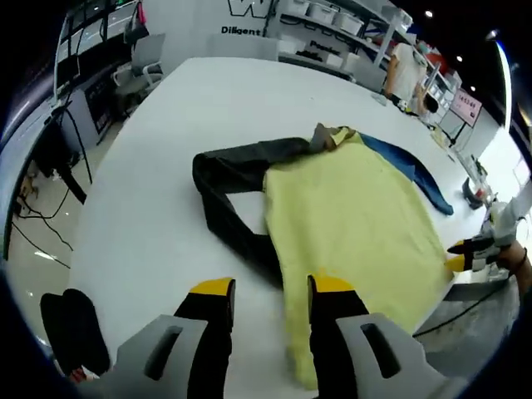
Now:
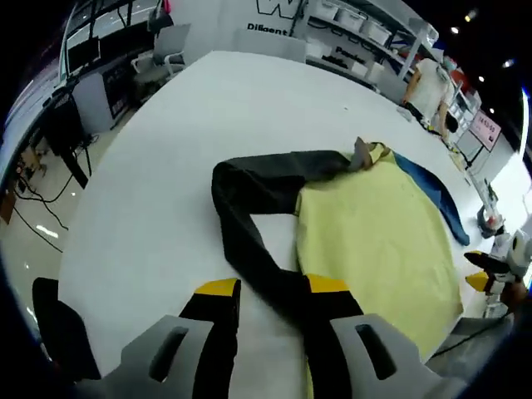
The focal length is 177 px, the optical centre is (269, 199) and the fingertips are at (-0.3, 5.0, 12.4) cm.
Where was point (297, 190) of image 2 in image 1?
[263, 171]
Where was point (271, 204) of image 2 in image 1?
[242, 184]
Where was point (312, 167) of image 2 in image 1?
[277, 152]
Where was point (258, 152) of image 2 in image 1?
[231, 145]
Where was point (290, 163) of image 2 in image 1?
[257, 150]
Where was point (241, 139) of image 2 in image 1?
[217, 136]
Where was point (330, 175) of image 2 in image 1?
[293, 157]
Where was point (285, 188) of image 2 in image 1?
[253, 170]
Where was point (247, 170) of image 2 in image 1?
[219, 158]
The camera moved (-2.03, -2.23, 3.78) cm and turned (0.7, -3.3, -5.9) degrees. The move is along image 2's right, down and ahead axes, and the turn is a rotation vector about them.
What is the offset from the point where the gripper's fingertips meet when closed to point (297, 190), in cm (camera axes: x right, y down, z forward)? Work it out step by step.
Match in image 1: (263, 171)
Lens distortion: small
With the camera's turn undone = (263, 171) rotated by (-0.7, 3.3, 5.9) degrees = (276, 173)
Shift in x = 276 - 297 = -21 px
Pixels from centre = 276 - 269 = 7 px
Depth = (focal length * move right - pixels from centre * move ahead) / shift = (177 * (-2.03) - 7 * 3.78) / (-21) = (-359.31 - 26.46) / (-21) = -385.77 / (-21) = 18.4 cm
Right of the camera = (x - centre x) * depth / focal length = (297 - 269) * 18.4 / 177 = 2.9 cm
Down from the camera = (y - centre y) * depth / focal length = (190 - 199) * 18.4 / 177 = -0.9 cm
Offset = (right, down, depth) - fingertips = (2.9, -0.9, 18.4) - (-0.3, 5.0, 12.4) = (3.2, -5.9, 6.0) cm
If I closed now, would that point be between the fingertips? no
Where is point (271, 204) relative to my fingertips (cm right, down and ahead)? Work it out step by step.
Match in image 1: (242, 184)
Lens distortion: small
With the camera's turn undone = (242, 184) rotated by (-0.7, 3.3, 5.9) degrees = (254, 184)
Shift in y = 184 - 204 = -20 px
Pixels from centre = 184 - 199 = -15 px
Depth = (focal length * move down - pixels from centre * move ahead) / shift = (177 * (-2.23) - (-15) * 3.78) / (-20) = (-394.71 - (-56.7)) / (-20) = -338.01 / (-20) = 16.9 cm
Right of the camera = (x - centre x) * depth / focal length = (271 - 269) * 16.9 / 177 = 0.2 cm
Down from the camera = (y - centre y) * depth / focal length = (204 - 199) * 16.9 / 177 = 0.5 cm
Offset = (right, down, depth) - fingertips = (0.2, 0.5, 16.9) - (-0.3, 5.0, 12.4) = (0.5, -4.5, 4.5) cm
If I closed now, would that point be between the fingertips? no
